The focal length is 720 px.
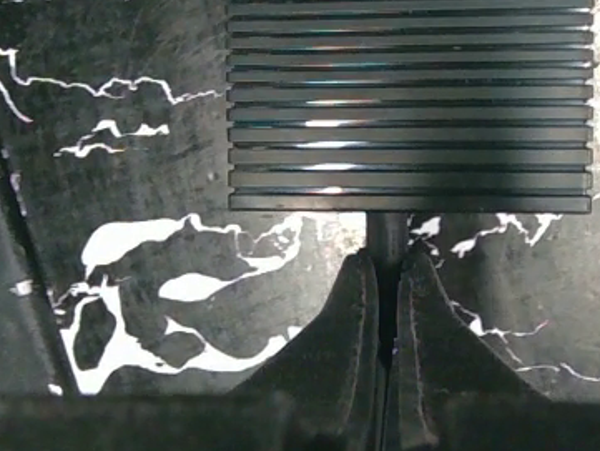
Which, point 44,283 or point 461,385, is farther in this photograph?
point 44,283

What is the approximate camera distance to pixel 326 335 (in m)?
0.10

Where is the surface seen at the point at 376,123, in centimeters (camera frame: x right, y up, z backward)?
(1.4, 1.8, -12.7)

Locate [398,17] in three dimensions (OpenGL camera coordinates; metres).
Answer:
(0.017, 0.037, -0.124)

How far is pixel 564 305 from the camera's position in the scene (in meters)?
0.15

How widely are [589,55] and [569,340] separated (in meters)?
0.07

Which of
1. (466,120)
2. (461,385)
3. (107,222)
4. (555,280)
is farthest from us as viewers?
(107,222)

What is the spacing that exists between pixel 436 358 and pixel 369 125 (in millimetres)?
51

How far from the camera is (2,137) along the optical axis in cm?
17.8

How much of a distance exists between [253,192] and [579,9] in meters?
0.07

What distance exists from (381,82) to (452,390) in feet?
0.21

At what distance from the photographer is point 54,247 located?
179 mm

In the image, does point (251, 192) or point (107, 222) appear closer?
point (251, 192)

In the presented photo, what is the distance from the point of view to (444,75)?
0.12 m

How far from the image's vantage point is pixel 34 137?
17.6cm

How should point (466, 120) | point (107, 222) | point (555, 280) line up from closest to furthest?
point (466, 120) → point (555, 280) → point (107, 222)

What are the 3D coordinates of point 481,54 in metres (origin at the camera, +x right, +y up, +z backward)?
(0.032, 0.030, -0.121)

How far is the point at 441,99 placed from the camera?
0.12 meters

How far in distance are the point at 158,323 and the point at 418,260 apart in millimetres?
69

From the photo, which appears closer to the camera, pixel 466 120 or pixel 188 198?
pixel 466 120

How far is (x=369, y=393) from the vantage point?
3.26 inches

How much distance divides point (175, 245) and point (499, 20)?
0.297ft

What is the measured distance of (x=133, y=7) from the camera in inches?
6.45
